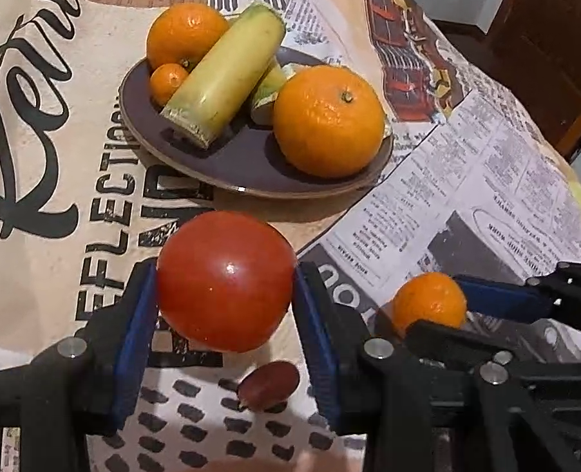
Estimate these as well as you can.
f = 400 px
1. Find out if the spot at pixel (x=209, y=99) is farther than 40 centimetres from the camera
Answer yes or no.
No
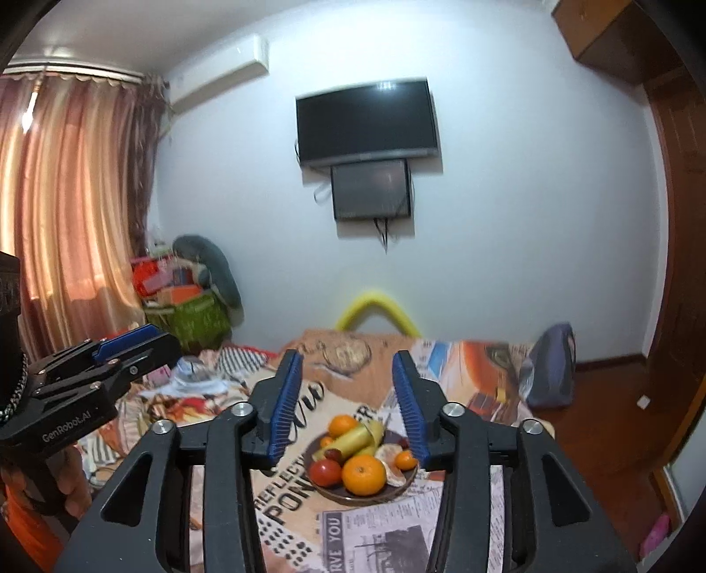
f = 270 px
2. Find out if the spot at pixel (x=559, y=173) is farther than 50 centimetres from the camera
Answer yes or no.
Yes
